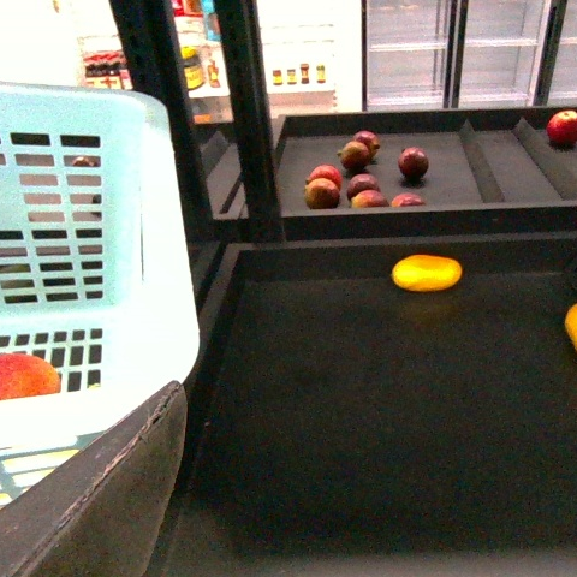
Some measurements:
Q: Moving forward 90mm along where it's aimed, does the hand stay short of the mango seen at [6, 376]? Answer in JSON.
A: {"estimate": true}
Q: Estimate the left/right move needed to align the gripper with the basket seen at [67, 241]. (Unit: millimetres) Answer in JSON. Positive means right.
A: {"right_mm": -228}
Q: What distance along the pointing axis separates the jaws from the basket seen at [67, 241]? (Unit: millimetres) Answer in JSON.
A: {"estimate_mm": 273}
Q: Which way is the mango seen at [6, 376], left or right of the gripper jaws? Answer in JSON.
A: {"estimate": "left"}
